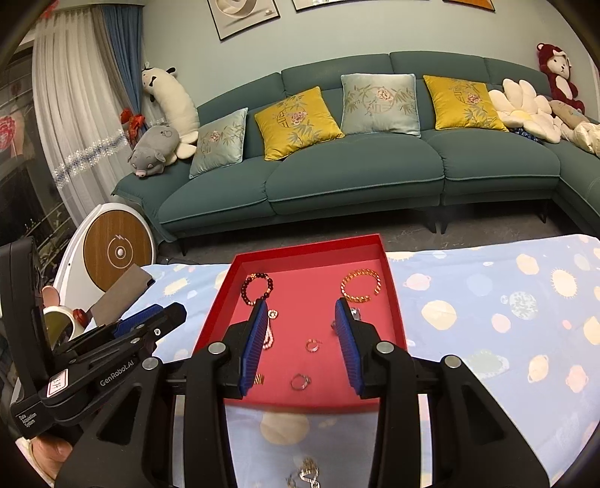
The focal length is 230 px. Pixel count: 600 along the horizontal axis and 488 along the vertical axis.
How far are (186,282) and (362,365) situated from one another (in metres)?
0.448

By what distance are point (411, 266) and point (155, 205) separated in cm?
130.9

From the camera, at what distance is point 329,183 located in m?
0.820

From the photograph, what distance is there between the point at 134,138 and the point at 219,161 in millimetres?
815

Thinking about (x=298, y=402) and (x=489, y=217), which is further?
(x=489, y=217)

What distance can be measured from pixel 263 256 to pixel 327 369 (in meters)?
0.210

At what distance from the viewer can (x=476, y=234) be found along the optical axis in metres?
0.817

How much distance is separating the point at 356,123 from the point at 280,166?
47.1cm

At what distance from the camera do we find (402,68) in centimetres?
98.4

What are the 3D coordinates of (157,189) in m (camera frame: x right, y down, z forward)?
(-0.837, -0.320, 1.145)

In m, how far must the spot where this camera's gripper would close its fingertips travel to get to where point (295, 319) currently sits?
0.188

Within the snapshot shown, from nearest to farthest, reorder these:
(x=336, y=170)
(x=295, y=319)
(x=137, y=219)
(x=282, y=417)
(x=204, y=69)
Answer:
(x=282, y=417) < (x=295, y=319) < (x=336, y=170) < (x=137, y=219) < (x=204, y=69)

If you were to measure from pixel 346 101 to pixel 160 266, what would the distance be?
1.163 meters

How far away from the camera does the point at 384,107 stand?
940mm

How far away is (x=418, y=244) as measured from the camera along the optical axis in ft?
2.927

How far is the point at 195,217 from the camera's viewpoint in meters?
1.036

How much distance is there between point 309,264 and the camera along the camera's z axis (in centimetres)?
37.6

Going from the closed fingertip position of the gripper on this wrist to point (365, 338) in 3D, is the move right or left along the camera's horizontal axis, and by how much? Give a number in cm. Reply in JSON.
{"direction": "right", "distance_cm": 2.6}

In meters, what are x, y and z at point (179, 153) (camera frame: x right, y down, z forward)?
(-0.792, -0.589, 1.285)

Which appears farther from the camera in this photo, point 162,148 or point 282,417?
point 162,148

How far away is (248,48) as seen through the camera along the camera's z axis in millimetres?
1163

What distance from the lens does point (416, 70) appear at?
37.35 inches

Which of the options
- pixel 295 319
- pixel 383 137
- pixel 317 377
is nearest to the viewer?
pixel 317 377

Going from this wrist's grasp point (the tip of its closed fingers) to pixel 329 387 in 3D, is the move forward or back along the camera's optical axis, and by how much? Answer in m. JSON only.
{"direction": "forward", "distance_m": 0.086}

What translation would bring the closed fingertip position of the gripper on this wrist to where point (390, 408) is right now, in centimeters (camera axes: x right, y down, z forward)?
(2.4, 1.0, -8.0)

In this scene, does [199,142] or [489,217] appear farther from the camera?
[199,142]

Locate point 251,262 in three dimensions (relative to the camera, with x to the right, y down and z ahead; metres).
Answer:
(-0.082, 0.032, 0.387)
